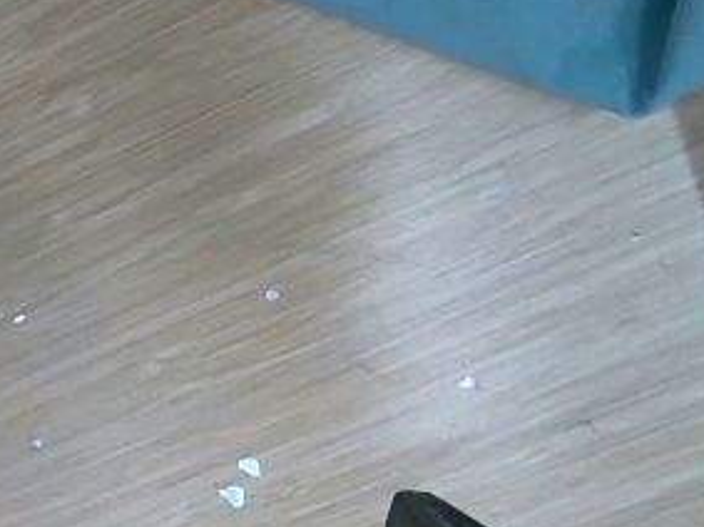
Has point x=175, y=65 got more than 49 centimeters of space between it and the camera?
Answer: No
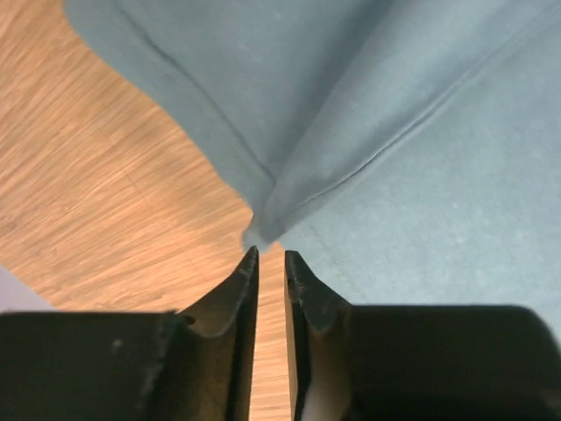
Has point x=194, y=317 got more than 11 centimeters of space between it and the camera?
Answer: No
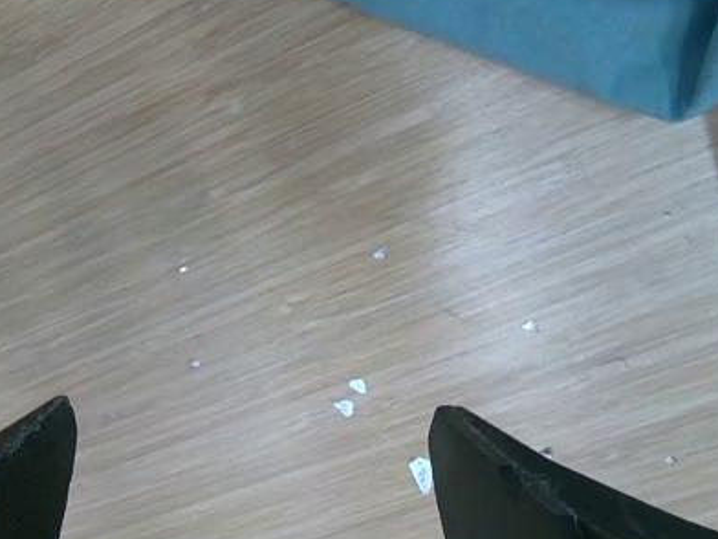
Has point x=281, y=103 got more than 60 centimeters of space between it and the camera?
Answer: No
